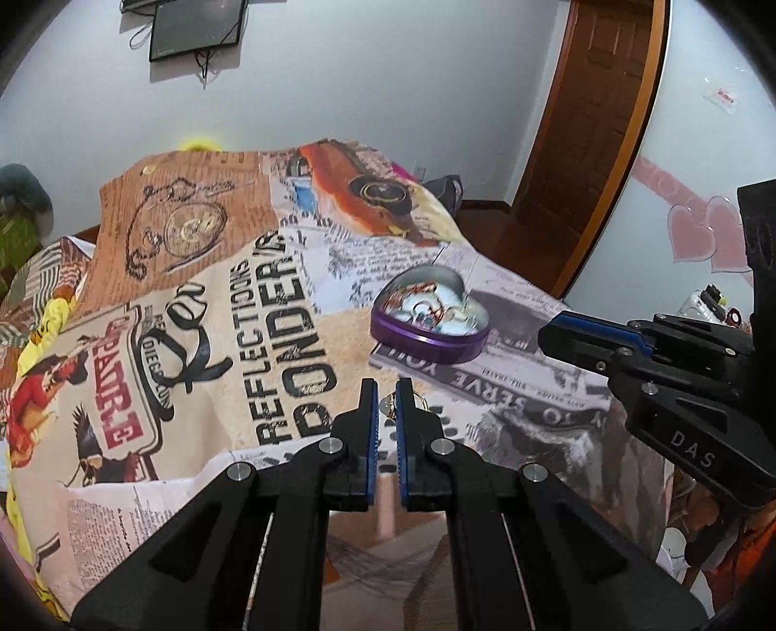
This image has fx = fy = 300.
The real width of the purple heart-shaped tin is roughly 98 millimeters.
